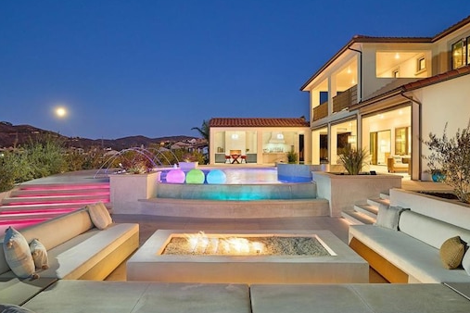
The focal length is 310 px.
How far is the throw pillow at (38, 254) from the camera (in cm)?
366.2
